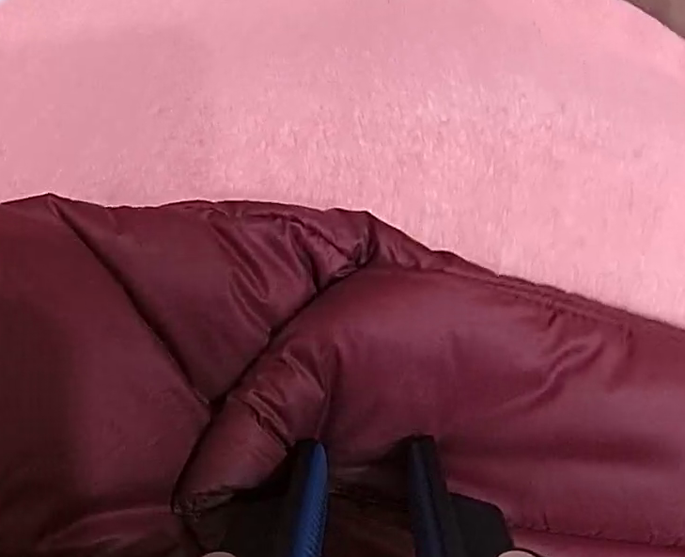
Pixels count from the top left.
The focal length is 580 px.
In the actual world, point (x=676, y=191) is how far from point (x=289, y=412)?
Around 0.144 metres.
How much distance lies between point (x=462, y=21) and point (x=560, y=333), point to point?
Around 0.117 metres.
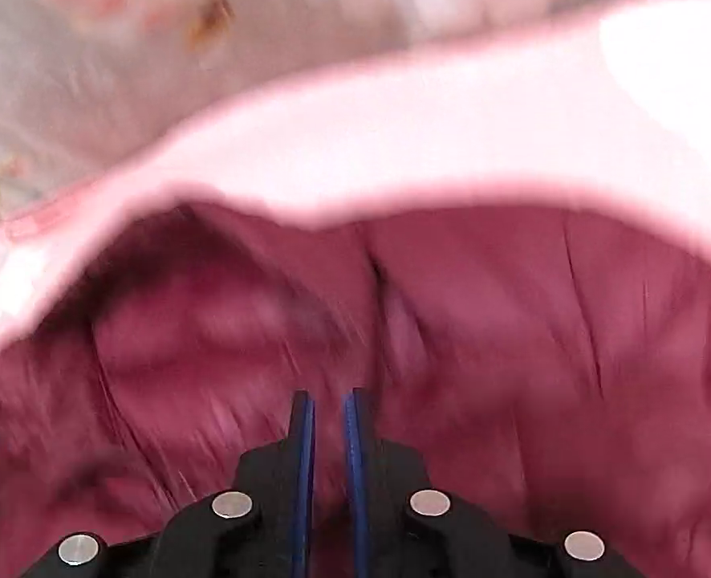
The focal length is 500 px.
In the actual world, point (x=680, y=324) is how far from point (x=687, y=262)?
Around 0.025 metres.
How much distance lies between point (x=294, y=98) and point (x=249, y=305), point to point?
Around 0.178 metres.
